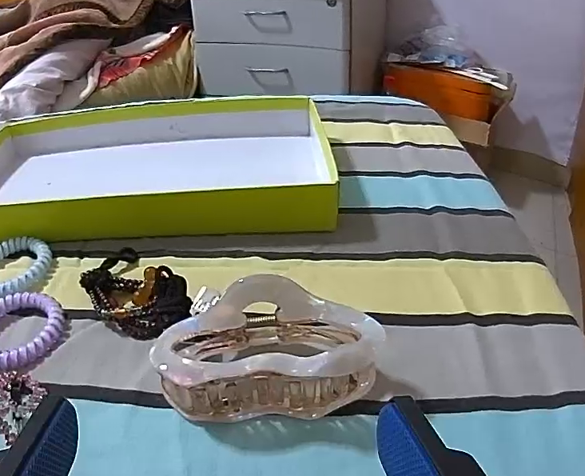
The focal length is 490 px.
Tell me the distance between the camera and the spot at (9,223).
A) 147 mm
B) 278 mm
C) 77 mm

B

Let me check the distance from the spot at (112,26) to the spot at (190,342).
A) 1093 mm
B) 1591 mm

A

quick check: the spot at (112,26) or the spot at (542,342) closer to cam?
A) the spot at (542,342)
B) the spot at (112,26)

A

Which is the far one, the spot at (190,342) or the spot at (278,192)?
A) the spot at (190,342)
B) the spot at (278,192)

B

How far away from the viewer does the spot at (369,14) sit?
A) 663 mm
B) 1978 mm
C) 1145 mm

C

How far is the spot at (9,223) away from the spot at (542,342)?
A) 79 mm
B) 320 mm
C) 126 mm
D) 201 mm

B

